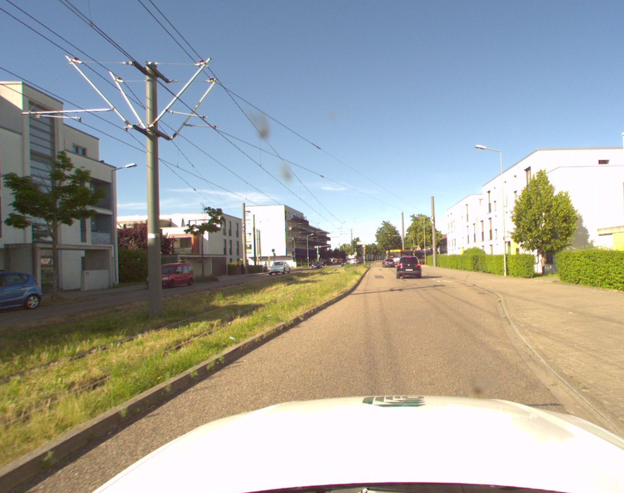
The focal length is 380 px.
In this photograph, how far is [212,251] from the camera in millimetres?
55776

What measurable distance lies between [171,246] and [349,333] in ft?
153

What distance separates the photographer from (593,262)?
12.8 m

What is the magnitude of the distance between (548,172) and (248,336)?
81.8ft

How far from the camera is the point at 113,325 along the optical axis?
10136 mm

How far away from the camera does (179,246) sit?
182 feet

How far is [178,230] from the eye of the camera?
55.5 m

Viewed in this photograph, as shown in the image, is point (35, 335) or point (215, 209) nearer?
point (35, 335)

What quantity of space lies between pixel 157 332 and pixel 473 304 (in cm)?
861

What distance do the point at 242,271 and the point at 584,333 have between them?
4786cm

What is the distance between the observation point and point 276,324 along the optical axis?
26.8 feet

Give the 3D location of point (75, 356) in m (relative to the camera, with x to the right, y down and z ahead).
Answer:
(-3.83, 1.83, 7.29)

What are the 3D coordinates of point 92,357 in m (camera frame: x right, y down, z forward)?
(-3.40, 1.77, 6.90)

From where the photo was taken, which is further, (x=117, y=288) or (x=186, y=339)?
(x=117, y=288)

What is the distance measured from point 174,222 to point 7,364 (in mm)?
55783

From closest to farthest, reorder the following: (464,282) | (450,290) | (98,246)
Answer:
1. (450,290)
2. (464,282)
3. (98,246)

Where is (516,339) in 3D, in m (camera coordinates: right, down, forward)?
(3.78, 1.70, 6.31)

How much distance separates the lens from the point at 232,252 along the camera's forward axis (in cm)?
6321

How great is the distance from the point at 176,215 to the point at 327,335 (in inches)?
2231

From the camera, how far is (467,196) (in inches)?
1804

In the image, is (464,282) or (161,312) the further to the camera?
(464,282)

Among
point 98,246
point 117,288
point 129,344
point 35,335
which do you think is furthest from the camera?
point 98,246

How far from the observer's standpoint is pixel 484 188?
38596 mm
